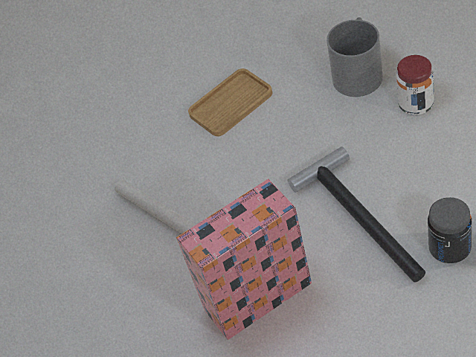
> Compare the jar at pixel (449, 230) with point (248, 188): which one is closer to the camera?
jar at pixel (449, 230)
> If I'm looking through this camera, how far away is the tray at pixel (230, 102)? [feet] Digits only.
6.0
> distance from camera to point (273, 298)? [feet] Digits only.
5.0
